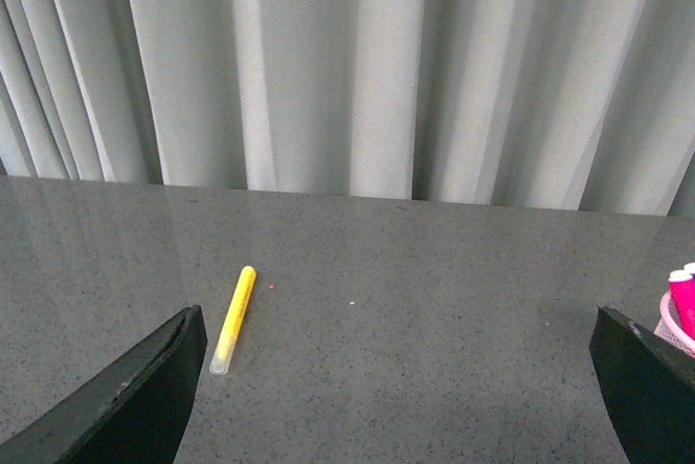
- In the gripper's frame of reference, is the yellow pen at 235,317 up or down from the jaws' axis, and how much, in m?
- It's 0.222 meters down.
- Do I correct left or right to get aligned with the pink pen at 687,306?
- Right, I think.
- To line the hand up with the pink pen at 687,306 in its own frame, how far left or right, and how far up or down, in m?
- Move 0.240 meters right and 0.158 meters down.
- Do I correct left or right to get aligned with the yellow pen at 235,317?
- Left, I think.
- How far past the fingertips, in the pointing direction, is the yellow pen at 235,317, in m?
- Still 0.259 meters.
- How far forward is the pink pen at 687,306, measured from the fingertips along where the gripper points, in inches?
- Close to 7.7 inches.
